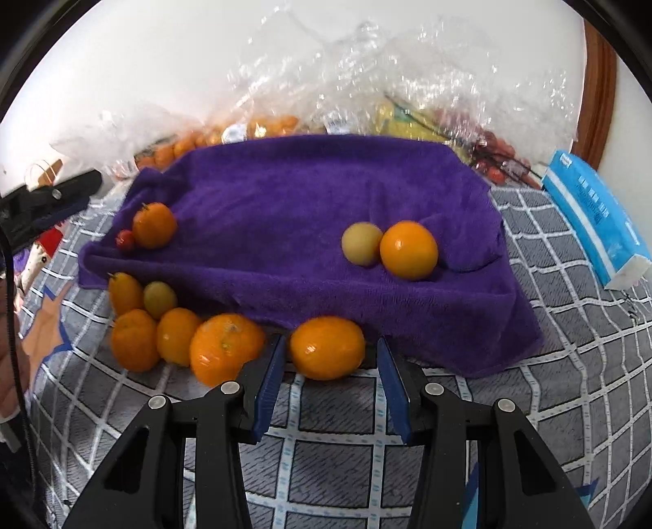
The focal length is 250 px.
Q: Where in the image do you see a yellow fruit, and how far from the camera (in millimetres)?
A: (361, 243), 150mm
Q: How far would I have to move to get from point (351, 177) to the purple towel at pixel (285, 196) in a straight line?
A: 69mm
